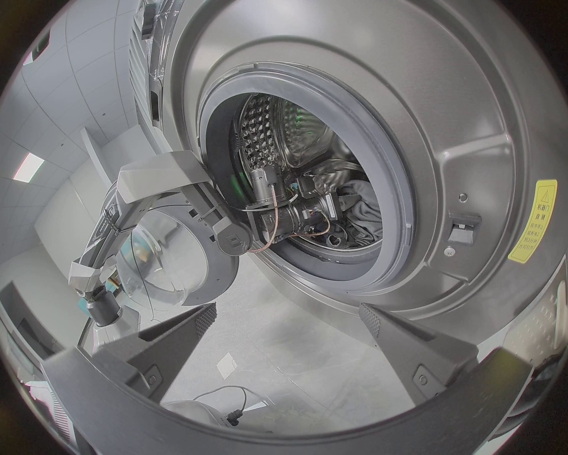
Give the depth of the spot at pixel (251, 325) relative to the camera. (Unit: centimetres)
approx. 59.2 centimetres

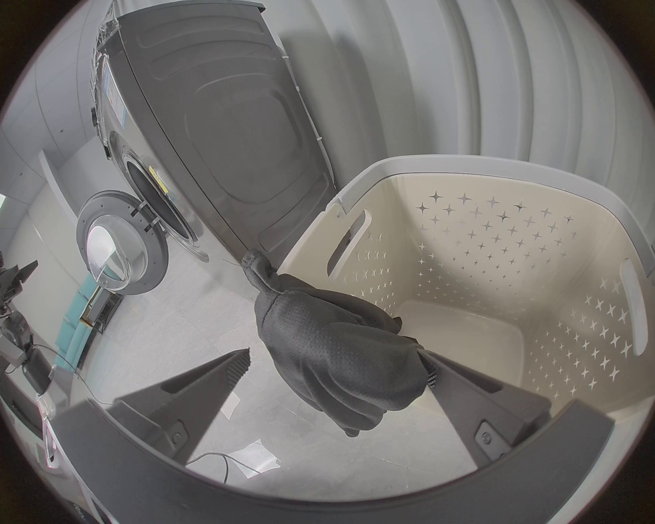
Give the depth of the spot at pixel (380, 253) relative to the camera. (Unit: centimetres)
approx. 29.4 centimetres

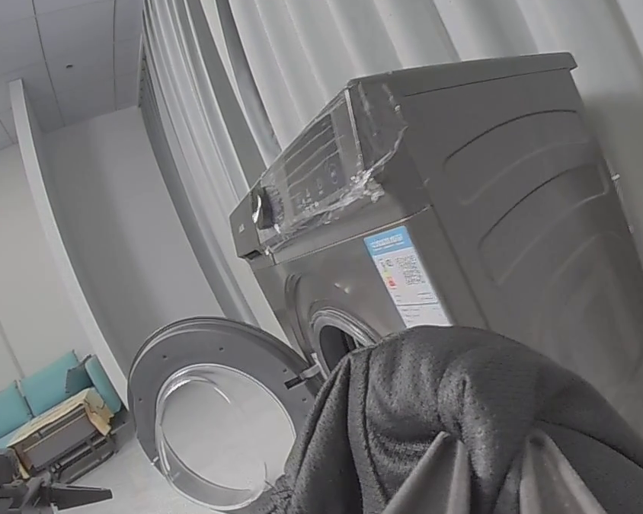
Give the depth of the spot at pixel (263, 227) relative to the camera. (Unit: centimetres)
approx. 59.2 centimetres

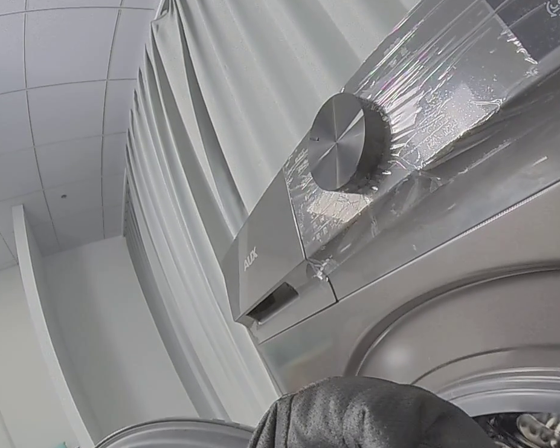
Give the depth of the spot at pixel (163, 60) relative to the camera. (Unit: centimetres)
approx. 186.2 centimetres

